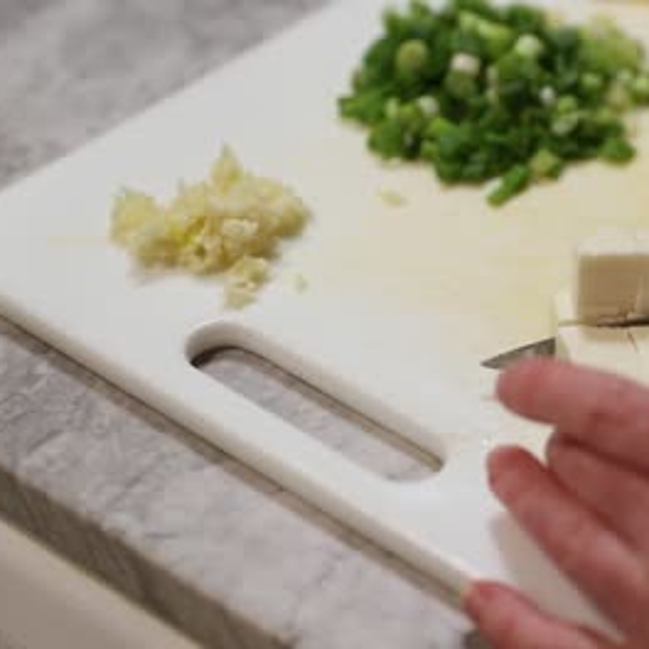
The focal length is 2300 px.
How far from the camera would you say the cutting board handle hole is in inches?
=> Approx. 25.7 in.
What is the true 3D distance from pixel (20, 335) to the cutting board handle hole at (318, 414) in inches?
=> Approx. 3.7 in.
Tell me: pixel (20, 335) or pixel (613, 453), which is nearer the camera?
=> Pixel (613, 453).
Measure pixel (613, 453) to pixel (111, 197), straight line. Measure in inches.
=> Approx. 8.6 in.
